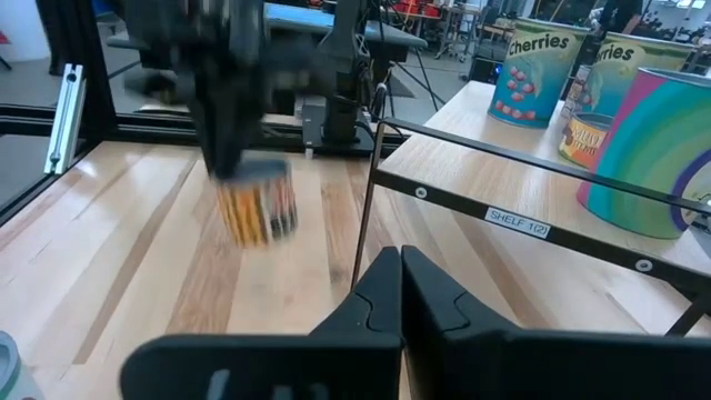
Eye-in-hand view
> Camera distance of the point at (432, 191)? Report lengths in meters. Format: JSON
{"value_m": 0.233}
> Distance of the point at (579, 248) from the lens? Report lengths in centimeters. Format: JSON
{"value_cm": 20.8}
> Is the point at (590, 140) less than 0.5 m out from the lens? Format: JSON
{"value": true}
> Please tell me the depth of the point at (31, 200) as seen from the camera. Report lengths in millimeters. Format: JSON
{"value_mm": 395}
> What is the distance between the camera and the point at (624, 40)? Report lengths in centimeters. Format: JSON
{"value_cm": 31.8}
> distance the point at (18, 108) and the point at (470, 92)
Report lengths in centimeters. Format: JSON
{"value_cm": 62.5}
